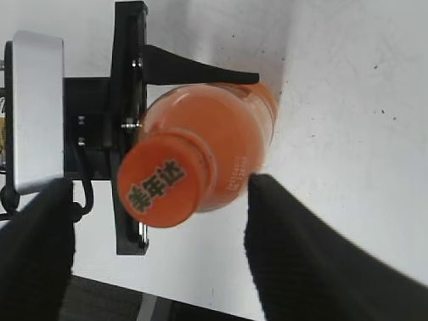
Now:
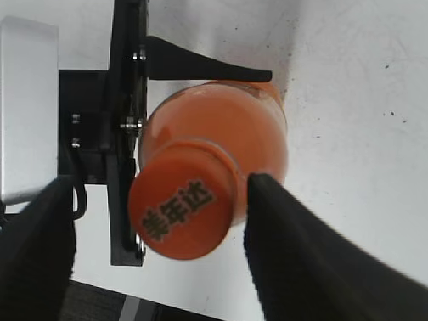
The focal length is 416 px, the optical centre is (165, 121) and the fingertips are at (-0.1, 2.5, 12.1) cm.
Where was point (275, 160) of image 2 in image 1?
[252, 150]
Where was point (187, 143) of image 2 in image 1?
[167, 132]
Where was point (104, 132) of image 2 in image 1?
[106, 131]
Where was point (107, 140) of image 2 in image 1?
[109, 138]
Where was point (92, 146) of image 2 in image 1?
[96, 144]
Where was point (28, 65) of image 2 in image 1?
[37, 73]
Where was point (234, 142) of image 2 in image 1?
[213, 133]
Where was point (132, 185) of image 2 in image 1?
[120, 168]
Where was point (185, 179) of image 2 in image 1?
[162, 160]
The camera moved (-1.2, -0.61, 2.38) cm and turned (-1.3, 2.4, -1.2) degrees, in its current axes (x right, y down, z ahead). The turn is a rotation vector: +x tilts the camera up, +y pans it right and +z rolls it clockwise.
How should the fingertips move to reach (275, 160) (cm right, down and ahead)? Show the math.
Same point in image 1: (252, 150)
Lens distortion: small
Corrected for the turn = (252, 150) rotated by (1.3, -2.4, 1.2) degrees = (233, 142)
Shift in x = 233 − 275 = -42 px
Pixels from centre = 233 − 165 = 68 px
Depth = (focal length × move right − pixels from centre × move ahead) / shift = (416 × (-1.2) − 68 × 2.38) / (-42) = (-499.2 − 161.84) / (-42) = -661.04 / (-42) = 15.7 cm
Right of the camera = (x − centre x) × depth / focal length = (275 − 165) × 15.7 / 416 = 4.2 cm
Down from the camera = (y − centre y) × depth / focal length = (160 − 121) × 15.7 / 416 = 1.5 cm
From the fingertips = (right, down, depth) − fingertips = (4.2, 1.5, 15.7) − (-0.1, 2.5, 12.1) = (4.3, -1.0, 3.6) cm
Between the fingers? no
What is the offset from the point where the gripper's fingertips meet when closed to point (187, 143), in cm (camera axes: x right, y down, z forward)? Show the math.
Same point in image 1: (167, 132)
Lens distortion: small
Corrected for the turn = (167, 132) rotated by (1.3, -2.4, 1.2) degrees = (149, 122)
Shift in x = 149 − 187 = -38 px
Pixels from centre = 149 − 165 = -16 px
Depth = (focal length × move right − pixels from centre × move ahead) / shift = (416 × (-1.2) − (-16) × 2.38) / (-38) = (-499.2 − (-38.08)) / (-38) = -461.12 / (-38) = 12.1 cm
Right of the camera = (x − centre x) × depth / focal length = (187 − 165) × 12.1 / 416 = 0.6 cm
Down from the camera = (y − centre y) × depth / focal length = (143 − 121) × 12.1 / 416 = 0.6 cm
From the fingertips = (right, down, depth) − fingertips = (0.6, 0.6, 12.1) − (-0.1, 2.5, 12.1) = (0.7, -1.9, 0.0) cm
Between the fingers? maybe
